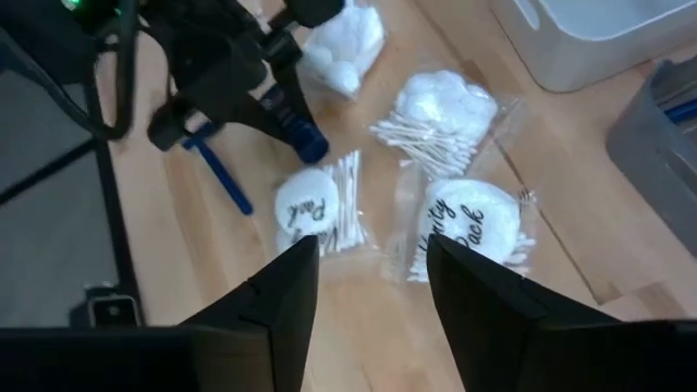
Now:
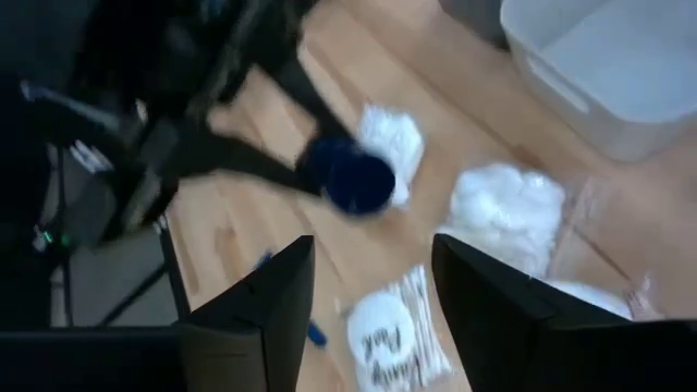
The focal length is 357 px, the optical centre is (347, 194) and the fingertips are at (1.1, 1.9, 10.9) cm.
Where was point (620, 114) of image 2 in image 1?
[565, 28]
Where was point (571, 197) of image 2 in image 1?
[501, 113]
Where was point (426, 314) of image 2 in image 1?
[352, 192]
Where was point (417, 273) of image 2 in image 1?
[352, 157]
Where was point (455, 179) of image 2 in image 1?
[406, 80]
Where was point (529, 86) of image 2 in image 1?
[493, 1]
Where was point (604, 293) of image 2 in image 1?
[504, 192]
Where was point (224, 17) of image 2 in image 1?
out of view
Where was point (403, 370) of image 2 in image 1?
[321, 237]
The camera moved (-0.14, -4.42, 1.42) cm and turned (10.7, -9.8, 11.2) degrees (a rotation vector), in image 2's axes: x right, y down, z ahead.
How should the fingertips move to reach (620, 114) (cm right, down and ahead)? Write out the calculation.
Match in image 1: (565, 28)
Lens distortion: small
Without the rotation = (565, 28) rotated by (-10.7, 9.8, -11.2) degrees = (603, 44)
Parallax in y = 44 − 114 = -70 px
Pixels from centre = 44 − 194 = -150 px
Depth = (focal length × move down − pixels from centre × move ahead) ÷ parallax = (357 × (-4.42) − (-150) × 1.42) ÷ (-70) = (-1577.94 − (-213)) ÷ (-70) = -1364.94 ÷ (-70) = 19.5 cm
Right of the camera ≈ 15.1 cm
Down from the camera ≈ -4.4 cm
From the fingertips = (right, down, depth) − fingertips = (15.1, -4.4, 19.5) − (1.1, 1.9, 10.9) = (14.0, -6.3, 8.6) cm
Between the fingers? no
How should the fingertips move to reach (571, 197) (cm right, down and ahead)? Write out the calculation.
Match in image 1: (501, 113)
Lens distortion: small
Without the rotation = (501, 113) rotated by (-10.7, 9.8, -11.2) degrees = (559, 141)
Parallax in y = 141 − 197 = -56 px
Pixels from centre = 141 − 194 = -53 px
Depth = (focal length × move down − pixels from centre × move ahead) ÷ parallax = (357 × (-4.42) − (-53) × 1.42) ÷ (-56) = (-1577.94 − (-75.26)) ÷ (-56) = -1502.68 ÷ (-56) = 26.8 cm
Right of the camera ≈ 17.0 cm
Down from the camera ≈ 0.2 cm
From the fingertips = (right, down, depth) − fingertips = (17.0, 0.2, 26.8) − (1.1, 1.9, 10.9) = (15.9, -1.7, 15.9) cm
Between the fingers? no
